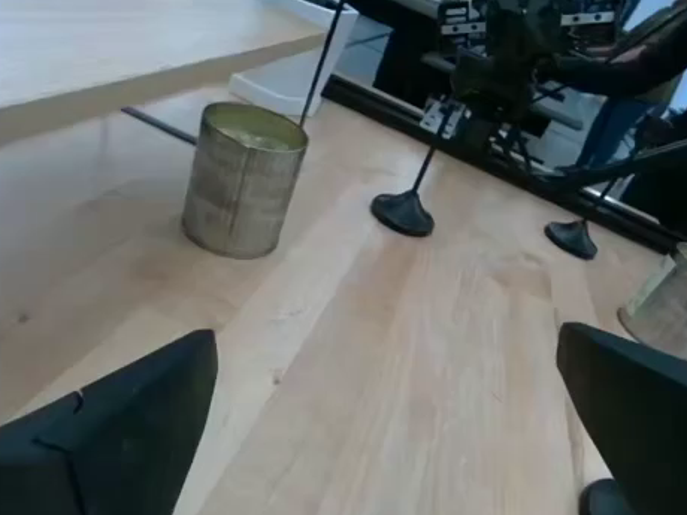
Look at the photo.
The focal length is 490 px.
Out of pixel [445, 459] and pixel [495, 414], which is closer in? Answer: pixel [445, 459]
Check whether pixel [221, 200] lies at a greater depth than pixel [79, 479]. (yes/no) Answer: yes
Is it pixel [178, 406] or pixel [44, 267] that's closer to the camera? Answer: pixel [178, 406]
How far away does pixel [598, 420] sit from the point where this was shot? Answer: approximately 9.3 centimeters
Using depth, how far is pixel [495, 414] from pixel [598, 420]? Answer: approximately 24.1 centimeters
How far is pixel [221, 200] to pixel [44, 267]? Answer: approximately 11.5 centimeters
